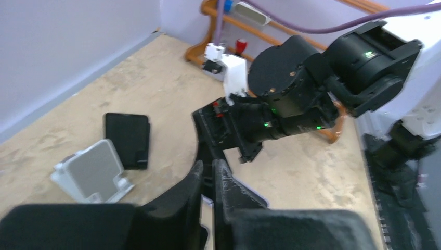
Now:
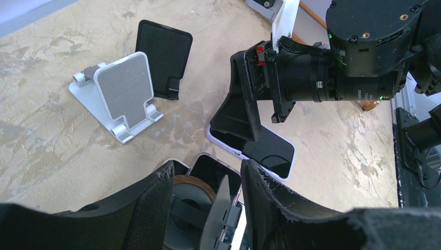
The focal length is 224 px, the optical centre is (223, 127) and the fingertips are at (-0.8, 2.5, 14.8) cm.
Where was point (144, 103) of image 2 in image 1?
[115, 179]
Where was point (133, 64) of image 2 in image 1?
[98, 150]
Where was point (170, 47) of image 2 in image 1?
[131, 129]
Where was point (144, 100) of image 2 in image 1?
[113, 176]
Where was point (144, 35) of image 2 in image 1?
[109, 123]
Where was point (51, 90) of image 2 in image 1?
[35, 182]
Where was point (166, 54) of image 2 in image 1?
[130, 135]
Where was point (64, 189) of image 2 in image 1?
out of view
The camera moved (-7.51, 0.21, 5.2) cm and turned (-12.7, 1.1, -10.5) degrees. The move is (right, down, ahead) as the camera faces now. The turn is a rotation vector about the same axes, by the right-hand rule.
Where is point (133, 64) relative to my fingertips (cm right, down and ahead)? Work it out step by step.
Match in image 1: (98, 150)
Lens distortion: small
With the camera's turn undone = (98, 150) rotated by (12.7, -1.1, 10.5) degrees = (93, 76)
Shift in x = 93 - 133 = -40 px
Pixels from centre = 93 - 223 = -130 px
Depth = (focal length * move right - pixels from centre * move ahead) / shift = (224 * (-7.51) - (-130) * 5.2) / (-40) = (-1682.24 - (-676)) / (-40) = -1006.24 / (-40) = 25.2 cm
Right of the camera = (x - centre x) * depth / focal length = (133 - 223) * 25.2 / 224 = -10.1 cm
Down from the camera = (y - centre y) * depth / focal length = (64 - 127) * 25.2 / 224 = -7.1 cm
Offset = (right, down, depth) - fingertips = (-10.1, -7.1, 25.2) - (-0.8, 2.5, 14.8) = (-9.3, -9.6, 10.4) cm
Between the fingers? no
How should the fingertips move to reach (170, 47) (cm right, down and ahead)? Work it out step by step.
Match in image 1: (131, 129)
Lens distortion: small
With the camera's turn undone = (131, 129) rotated by (12.7, -1.1, 10.5) degrees = (129, 61)
Shift in x = 129 - 170 = -41 px
Pixels from centre = 129 - 223 = -94 px
Depth = (focal length * move right - pixels from centre * move ahead) / shift = (224 * (-7.51) - (-94) * 5.2) / (-41) = (-1682.24 - (-488.8)) / (-41) = -1193.44 / (-41) = 29.1 cm
Right of the camera ~ -7.0 cm
Down from the camera ~ -10.3 cm
Offset = (right, down, depth) - fingertips = (-7.0, -10.3, 29.1) - (-0.8, 2.5, 14.8) = (-6.2, -12.8, 14.3) cm
Between the fingers? no
